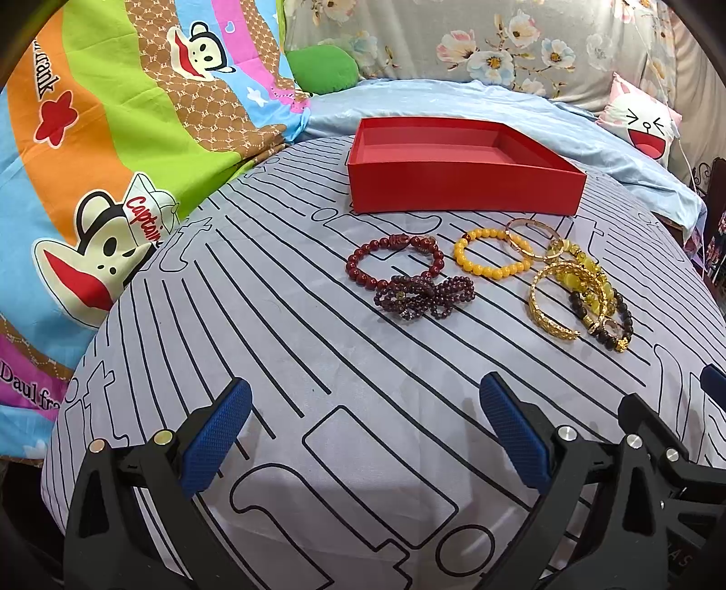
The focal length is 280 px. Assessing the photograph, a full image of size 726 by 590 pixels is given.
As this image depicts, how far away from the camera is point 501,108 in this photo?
1.869ft

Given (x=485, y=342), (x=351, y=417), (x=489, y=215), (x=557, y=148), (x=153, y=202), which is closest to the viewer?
(x=351, y=417)

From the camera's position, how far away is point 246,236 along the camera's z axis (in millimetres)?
248

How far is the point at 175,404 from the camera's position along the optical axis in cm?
13.1

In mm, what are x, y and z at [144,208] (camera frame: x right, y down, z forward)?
(-275, -108, 258)

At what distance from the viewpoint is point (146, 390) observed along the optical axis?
0.136 m

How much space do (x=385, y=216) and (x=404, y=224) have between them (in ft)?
0.072

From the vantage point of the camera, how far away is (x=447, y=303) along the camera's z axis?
16.6 cm

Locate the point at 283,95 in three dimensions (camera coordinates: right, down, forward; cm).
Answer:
(-20.7, -51.3, 56.5)

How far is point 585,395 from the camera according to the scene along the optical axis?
11.3 cm

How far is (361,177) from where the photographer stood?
0.731 feet

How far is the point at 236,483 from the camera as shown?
102mm

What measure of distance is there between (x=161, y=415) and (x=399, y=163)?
0.252 m

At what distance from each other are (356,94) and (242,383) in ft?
3.065

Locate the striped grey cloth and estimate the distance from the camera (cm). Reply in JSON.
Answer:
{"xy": [282, 318], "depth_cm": 17.4}

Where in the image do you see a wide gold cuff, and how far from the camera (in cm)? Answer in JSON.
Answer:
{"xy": [547, 322], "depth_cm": 14.6}

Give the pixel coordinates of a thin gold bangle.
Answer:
(522,243)

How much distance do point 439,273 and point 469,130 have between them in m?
0.338

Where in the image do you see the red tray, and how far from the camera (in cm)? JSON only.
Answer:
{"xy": [463, 191], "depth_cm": 22.6}

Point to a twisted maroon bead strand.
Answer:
(422,297)

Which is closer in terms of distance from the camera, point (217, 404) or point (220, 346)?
point (217, 404)

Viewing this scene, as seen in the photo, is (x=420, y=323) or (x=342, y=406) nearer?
(x=342, y=406)

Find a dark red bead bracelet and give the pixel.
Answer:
(361, 277)
